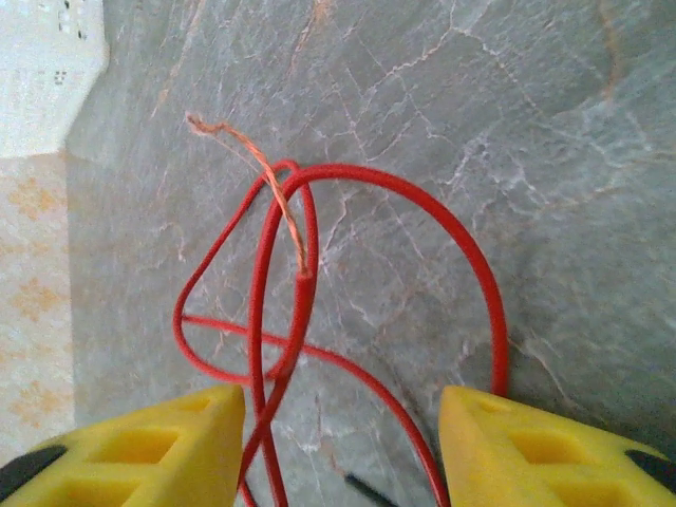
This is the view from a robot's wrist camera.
Comparing the spot at 245,87 with the spot at 152,279, the object at greater depth is the spot at 152,279.
Comparing the spot at 20,259 with the spot at 123,282, the object at greater depth is the spot at 20,259.
Comparing the spot at 300,137 with the spot at 626,142, the object at greater depth is the spot at 300,137.
The picture puts the spot at 483,434 at a depth of 69 mm.
From the spot at 626,142 to the spot at 123,282 it is 352 mm.
